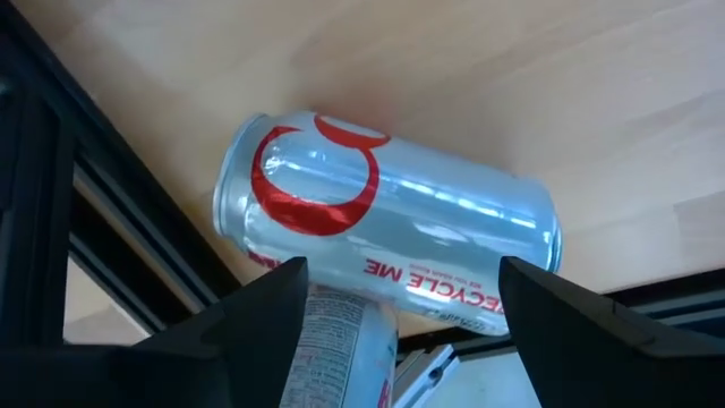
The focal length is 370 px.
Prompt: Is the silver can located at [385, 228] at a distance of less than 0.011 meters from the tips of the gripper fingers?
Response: Nope.

